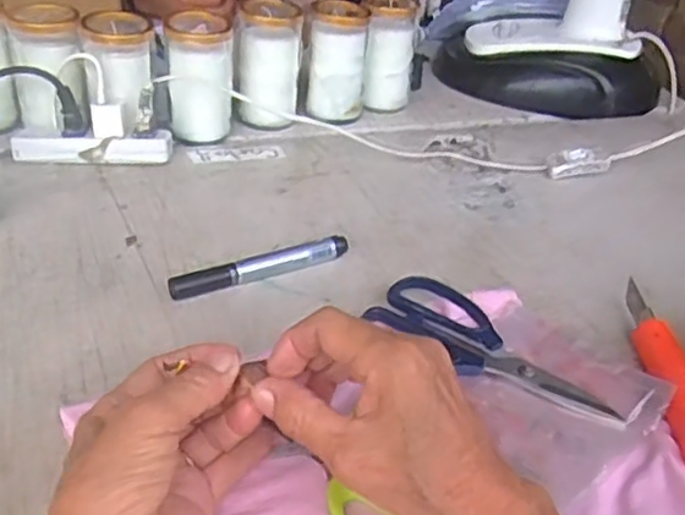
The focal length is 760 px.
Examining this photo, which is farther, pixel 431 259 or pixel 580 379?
pixel 431 259

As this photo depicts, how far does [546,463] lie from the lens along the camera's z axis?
410 millimetres

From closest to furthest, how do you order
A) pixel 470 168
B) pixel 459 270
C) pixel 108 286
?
pixel 108 286 < pixel 459 270 < pixel 470 168

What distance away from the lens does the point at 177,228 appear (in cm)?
59.3

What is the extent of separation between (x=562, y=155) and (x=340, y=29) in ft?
0.852

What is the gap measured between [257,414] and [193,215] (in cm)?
30.2

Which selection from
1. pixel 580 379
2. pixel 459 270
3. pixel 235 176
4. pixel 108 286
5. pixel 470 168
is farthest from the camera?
pixel 470 168

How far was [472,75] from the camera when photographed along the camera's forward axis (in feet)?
3.233

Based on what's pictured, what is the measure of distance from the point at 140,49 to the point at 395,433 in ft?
1.671

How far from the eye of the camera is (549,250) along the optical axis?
2.033 feet

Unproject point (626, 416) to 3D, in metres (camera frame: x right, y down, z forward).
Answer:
(0.166, 0.093, 0.440)

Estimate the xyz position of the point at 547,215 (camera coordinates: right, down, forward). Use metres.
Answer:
(0.181, -0.037, 0.666)

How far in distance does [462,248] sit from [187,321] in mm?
234

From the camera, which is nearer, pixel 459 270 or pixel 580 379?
pixel 580 379

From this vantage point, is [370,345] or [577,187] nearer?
[370,345]

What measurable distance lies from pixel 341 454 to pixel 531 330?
0.228 metres

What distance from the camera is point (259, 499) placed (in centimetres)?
37.6

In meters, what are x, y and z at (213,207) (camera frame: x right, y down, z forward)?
(-0.106, -0.041, 0.625)

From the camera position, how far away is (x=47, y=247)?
55.3 centimetres

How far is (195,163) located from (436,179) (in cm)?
22.6

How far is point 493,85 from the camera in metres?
0.969

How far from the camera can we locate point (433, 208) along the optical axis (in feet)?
2.182

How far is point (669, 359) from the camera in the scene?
467mm
